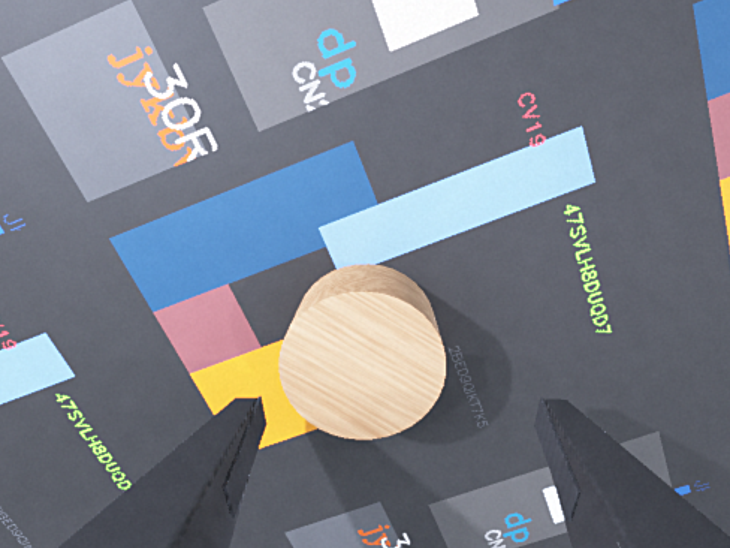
how far is it the spot at [177, 145] to the cylinder @ [362, 354]
Measure in cm. 8.3 cm.
how far is it the spot at [157, 448] to the spot at [106, 119]
Measure in cm. 11.7 cm.
how far is it the spot at [527, 45] to the spot at [491, 379]
Measure in cm. 10.9 cm.
how far is it the spot at [255, 413] to the spot at [524, 131]
Measure in cm. 11.6 cm.
Tell me if the cylinder @ [362, 354] is nearer to the camera than 6 cm. Answer yes or no. No.
